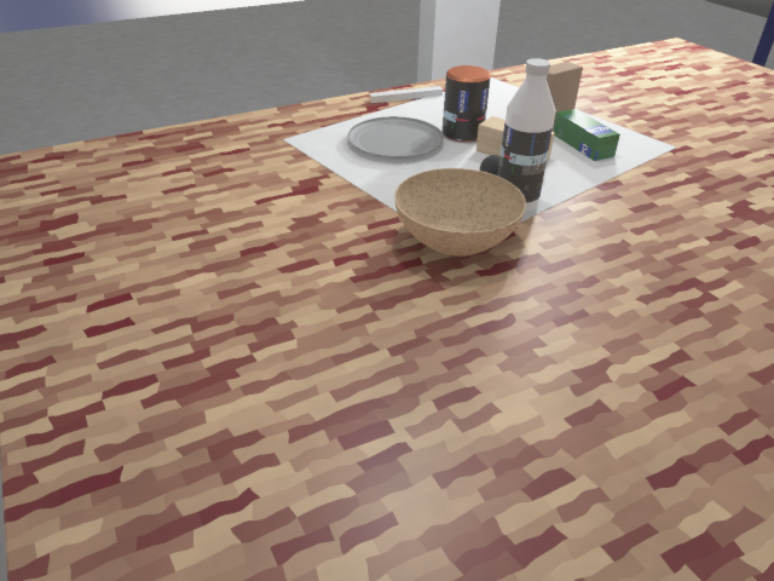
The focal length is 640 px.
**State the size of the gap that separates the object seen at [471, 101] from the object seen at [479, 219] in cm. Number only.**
21.7

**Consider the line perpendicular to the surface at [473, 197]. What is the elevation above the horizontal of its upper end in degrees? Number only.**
37

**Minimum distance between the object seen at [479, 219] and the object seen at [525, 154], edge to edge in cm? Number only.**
2.5

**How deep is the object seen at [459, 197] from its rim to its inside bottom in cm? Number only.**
5.8

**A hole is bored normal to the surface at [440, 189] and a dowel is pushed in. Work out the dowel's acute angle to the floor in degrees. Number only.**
31

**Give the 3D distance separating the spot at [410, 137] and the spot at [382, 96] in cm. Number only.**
17.7

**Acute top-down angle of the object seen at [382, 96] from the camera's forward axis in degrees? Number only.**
71

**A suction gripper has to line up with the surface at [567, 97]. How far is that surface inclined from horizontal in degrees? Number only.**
90

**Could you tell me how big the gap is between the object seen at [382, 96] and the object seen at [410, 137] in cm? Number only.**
10.0

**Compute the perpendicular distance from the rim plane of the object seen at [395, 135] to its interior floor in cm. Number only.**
0.9

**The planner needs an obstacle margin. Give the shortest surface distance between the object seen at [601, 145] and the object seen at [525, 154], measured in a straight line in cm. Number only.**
16.9

